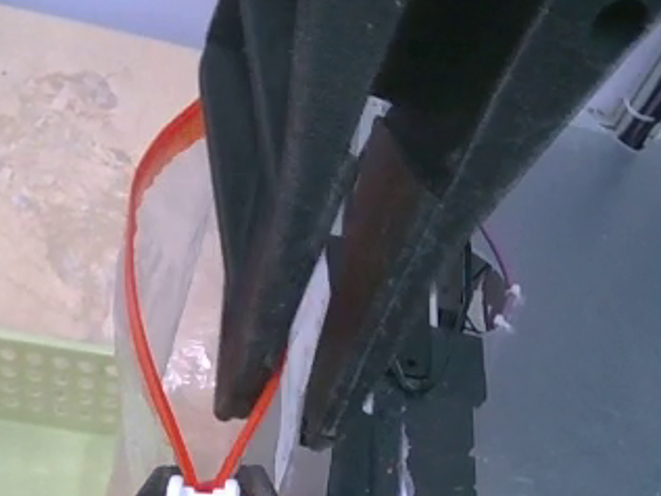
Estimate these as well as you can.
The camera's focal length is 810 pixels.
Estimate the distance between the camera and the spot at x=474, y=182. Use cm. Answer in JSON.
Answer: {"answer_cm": 12.6}
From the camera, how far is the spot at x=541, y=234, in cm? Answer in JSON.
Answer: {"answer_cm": 72.4}
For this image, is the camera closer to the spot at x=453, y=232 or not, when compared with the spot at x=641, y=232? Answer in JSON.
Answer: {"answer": true}
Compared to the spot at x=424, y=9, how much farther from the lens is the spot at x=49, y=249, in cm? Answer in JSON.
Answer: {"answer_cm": 44.8}
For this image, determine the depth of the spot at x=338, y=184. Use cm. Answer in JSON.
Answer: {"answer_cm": 12.3}
